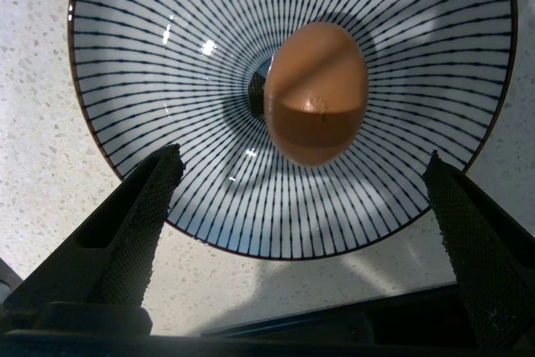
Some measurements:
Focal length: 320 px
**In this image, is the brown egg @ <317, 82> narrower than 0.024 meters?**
Nope.

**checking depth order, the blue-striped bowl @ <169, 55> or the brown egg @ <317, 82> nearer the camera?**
That's the brown egg.

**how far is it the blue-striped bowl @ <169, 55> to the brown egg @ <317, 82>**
Roughly 0.074 meters in a straight line.

